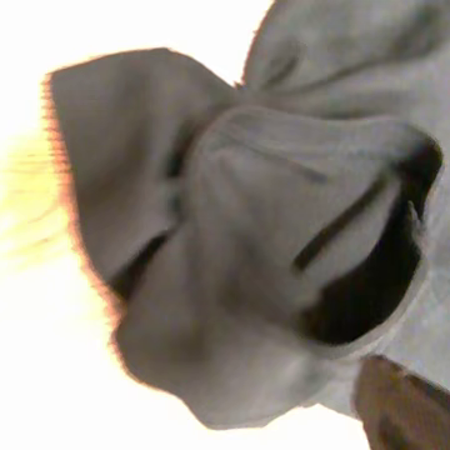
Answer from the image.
how far ahead along the gripper direction is the black garment at <255, 186>
(Unit: mm) 126 millimetres.
What lateral offset separates the black garment at <255, 186> from the gripper's fingertips in mm? Right by 45 millimetres.
